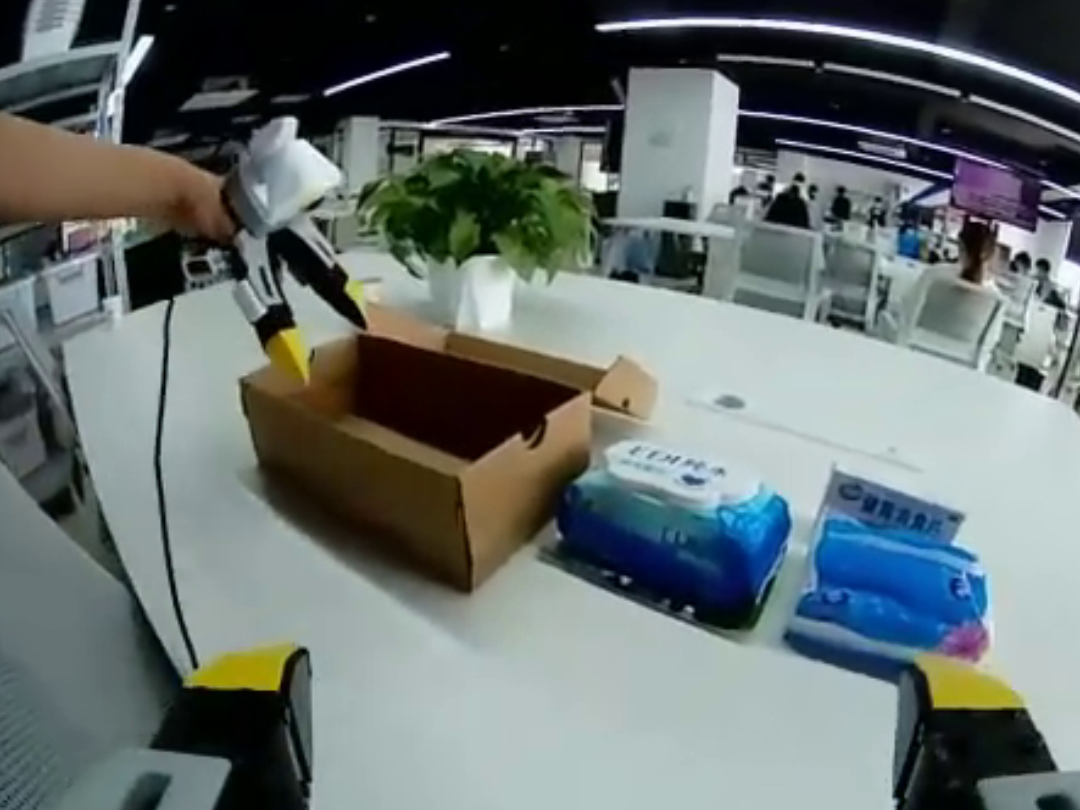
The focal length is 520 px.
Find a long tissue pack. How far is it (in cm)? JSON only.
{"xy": [688, 530], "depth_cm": 31.1}
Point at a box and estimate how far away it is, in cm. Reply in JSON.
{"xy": [432, 437], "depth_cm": 48.7}
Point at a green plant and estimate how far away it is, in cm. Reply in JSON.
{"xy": [466, 206], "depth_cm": 70.9}
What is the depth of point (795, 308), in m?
2.479
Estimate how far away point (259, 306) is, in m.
0.307
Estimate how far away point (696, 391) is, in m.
0.648
